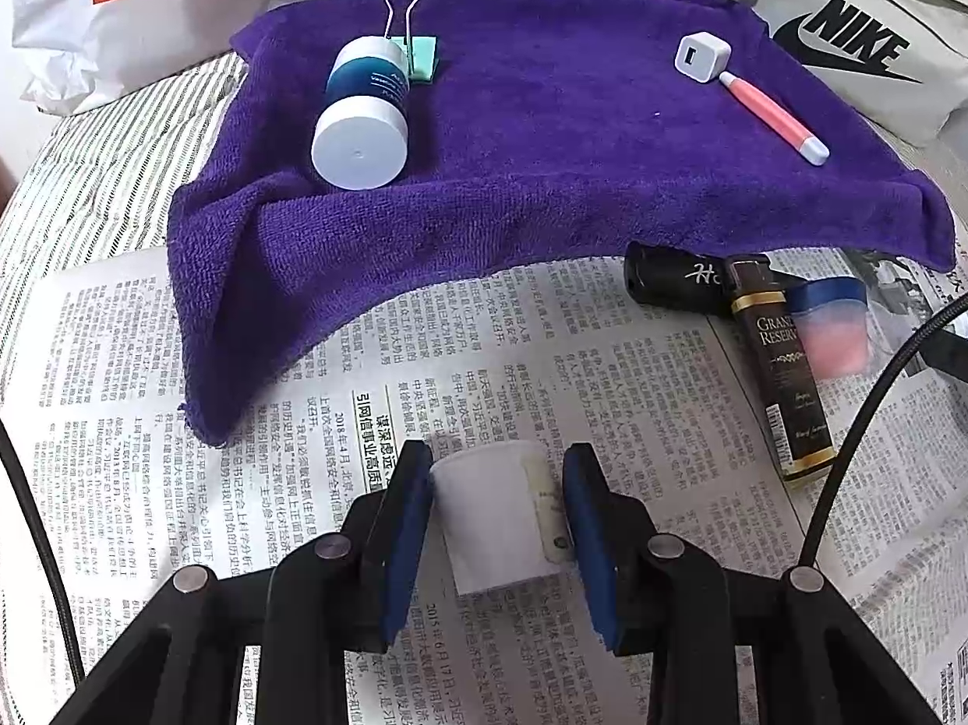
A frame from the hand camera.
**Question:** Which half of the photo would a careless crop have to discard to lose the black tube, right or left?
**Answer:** Right.

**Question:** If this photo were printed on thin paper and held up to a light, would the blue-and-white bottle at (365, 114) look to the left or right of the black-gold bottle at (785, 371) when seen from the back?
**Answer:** Right.

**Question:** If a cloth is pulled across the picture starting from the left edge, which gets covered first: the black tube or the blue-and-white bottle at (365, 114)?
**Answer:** The blue-and-white bottle.

